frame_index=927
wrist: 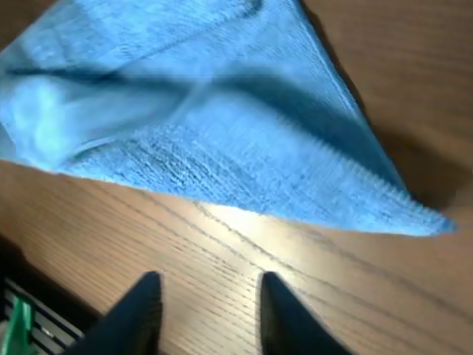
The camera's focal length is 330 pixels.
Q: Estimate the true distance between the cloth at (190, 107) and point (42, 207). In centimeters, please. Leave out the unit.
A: 19.0
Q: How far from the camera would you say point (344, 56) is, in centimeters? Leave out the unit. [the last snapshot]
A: 16.8
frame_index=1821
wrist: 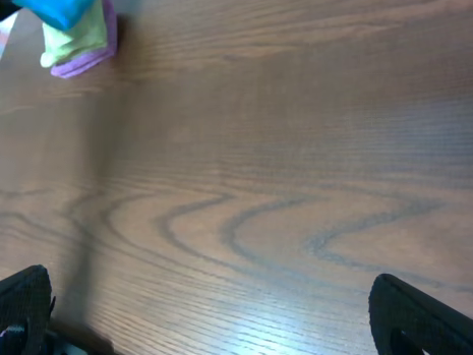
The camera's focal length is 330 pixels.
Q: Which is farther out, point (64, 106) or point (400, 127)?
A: point (64, 106)
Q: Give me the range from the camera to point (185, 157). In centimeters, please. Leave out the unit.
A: 42.4
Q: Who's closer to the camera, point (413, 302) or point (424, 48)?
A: point (413, 302)
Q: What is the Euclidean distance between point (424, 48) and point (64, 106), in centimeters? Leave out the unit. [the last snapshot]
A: 57.8
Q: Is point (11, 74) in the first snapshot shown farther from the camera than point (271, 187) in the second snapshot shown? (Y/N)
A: N.
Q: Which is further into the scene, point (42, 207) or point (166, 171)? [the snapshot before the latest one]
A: point (42, 207)
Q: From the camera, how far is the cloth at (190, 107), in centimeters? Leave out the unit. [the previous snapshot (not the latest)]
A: 19.5
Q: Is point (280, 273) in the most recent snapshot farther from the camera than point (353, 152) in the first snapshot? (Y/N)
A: Y.
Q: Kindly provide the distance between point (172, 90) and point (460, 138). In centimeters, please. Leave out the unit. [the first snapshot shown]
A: 15.1
